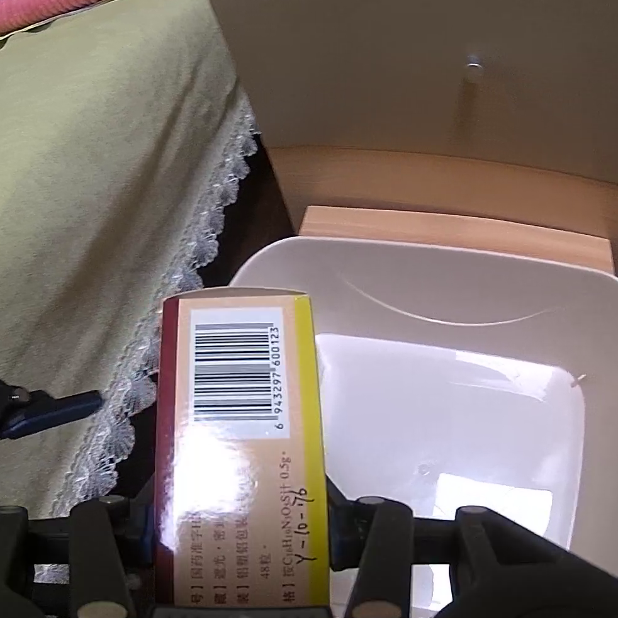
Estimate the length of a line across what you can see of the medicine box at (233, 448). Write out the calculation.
True span: about 3.8 cm
Opposite edges: (157, 449), (322, 447)
Apparent span = sqrt((322 - 157)^2 + (449 - 447)^2) = 165 px
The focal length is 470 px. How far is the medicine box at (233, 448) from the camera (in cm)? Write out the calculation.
Depth = focal length * true span / apparent span = 470 * 3.8 / 165 = 10.8 cm
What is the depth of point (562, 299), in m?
0.25
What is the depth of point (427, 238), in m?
0.40
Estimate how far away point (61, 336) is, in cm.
40.3
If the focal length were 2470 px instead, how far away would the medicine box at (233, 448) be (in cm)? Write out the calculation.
Depth = focal length * true span / apparent span = 2470 * 3.8 / 165 = 56.9 cm
